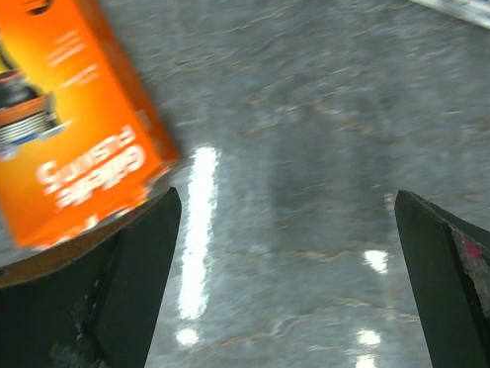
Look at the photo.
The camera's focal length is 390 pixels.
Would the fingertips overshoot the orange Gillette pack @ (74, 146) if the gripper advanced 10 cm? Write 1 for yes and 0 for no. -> 1
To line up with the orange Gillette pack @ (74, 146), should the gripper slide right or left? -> left
